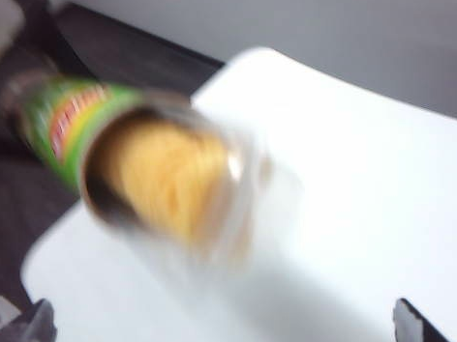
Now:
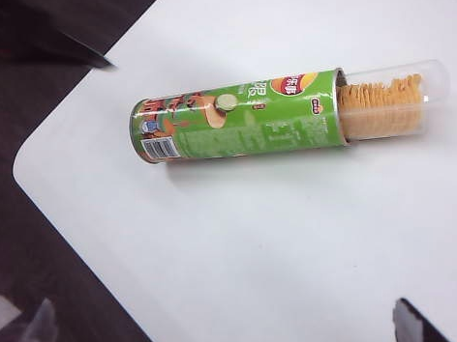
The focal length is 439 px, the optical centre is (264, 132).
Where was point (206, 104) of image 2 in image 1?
hidden
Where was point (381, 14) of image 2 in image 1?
[399, 142]
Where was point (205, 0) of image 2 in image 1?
[227, 113]
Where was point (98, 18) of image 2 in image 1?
hidden
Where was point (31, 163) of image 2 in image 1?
[41, 272]
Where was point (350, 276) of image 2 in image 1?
out of view
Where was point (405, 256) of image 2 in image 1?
out of view
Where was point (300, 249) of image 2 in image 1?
out of view
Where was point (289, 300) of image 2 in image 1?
out of view
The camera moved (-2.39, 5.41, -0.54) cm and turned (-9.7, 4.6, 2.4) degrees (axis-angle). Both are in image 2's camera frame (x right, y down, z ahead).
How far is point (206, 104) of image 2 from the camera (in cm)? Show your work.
In image 1: hidden, so can't triangulate
Depth by eye: about 40.9 cm
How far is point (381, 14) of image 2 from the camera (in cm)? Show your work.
In image 1: (399, 142)
Lens distortion: small
Without the rotation = (399, 142) rotated by (9.7, -4.6, -2.4) degrees = (361, 63)
Shift in y = 63 - 14 = 49 px
Pixels from centre = 63 - 132 = -69 px
Depth = (focal length * move down - pixels from centre * move ahead) / shift = (439 * 5.41 - (-69) * (-0.54)) / 49 = (2374.99 - 37.26) / 49 = 2337.73 / 49 = 47.7 cm
